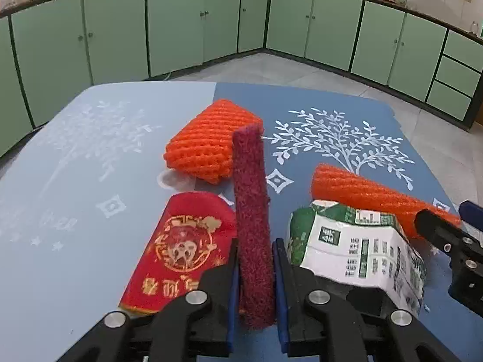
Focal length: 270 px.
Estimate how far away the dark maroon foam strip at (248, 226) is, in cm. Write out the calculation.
True size ~ 1.1 cm
Edge pixels: (236, 227), (269, 226)
Size in pixels = sqrt((269 - 236)**2 + (227 - 226)**2) = 33 px
Depth = focal length * true size / size in pixels = 270 * 1.1 / 33 = 9.0 cm
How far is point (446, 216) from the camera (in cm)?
16.9
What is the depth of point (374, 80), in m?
2.018
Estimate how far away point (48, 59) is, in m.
0.997
